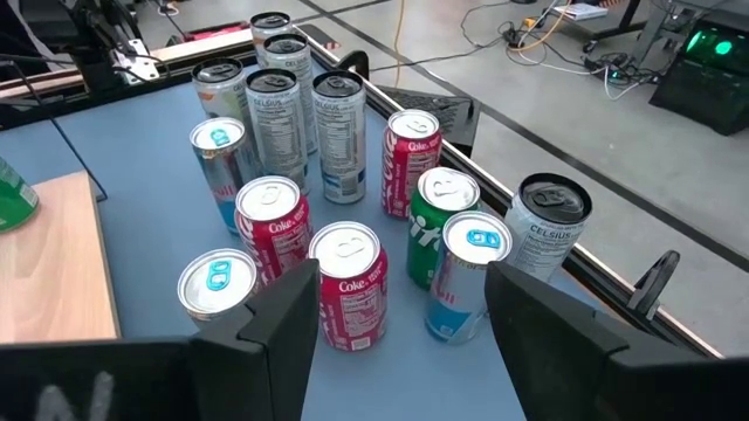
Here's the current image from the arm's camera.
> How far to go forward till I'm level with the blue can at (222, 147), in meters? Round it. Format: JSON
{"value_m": 0.26}
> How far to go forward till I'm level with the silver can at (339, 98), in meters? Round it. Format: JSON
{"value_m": 0.30}
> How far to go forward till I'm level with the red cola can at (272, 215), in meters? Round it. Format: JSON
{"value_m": 0.19}
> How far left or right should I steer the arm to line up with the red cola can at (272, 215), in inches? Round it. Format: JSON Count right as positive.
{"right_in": -4}
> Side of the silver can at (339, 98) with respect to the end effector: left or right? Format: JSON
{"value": "left"}
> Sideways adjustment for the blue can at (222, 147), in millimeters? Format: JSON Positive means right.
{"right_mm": -160}
